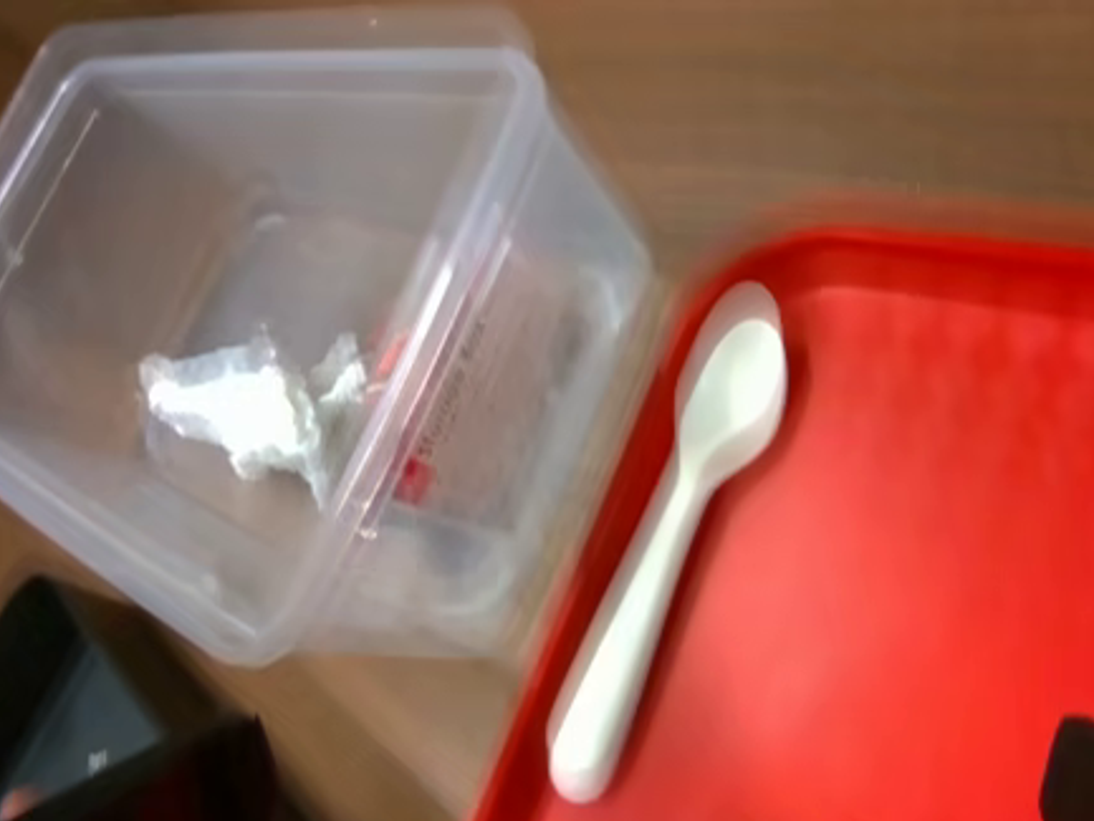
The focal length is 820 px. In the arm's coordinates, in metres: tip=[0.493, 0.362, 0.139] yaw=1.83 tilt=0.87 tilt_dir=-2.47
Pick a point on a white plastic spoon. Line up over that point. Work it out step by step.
White plastic spoon: at (736, 377)
Going straight down, the gripper lands at: (889, 752)
Offset right in the picture ≈ -0.036 m
Offset up in the picture ≈ 0.112 m
Picture right, in the arm's axes = (cos(yaw), sin(yaw)) = (cos(1.83), sin(1.83)) = (-0.256, 0.967)
Picture up, in the arm's axes = (-sin(yaw), cos(yaw)) = (-0.967, -0.256)
Move = offset right · picture right + offset up · picture up = -0.036 · (-0.256, 0.967) + 0.112 · (-0.967, -0.256) = (-0.099, -0.063) m
New position = tip + move = (0.493, 0.362) + (-0.099, -0.063) = (0.394, 0.299) m
Distance to move = √((-0.099)² + (-0.063)²) = 0.117 m
Lined up before the move (within 0.02 m)? 0.117 ≥ 0.02, so no
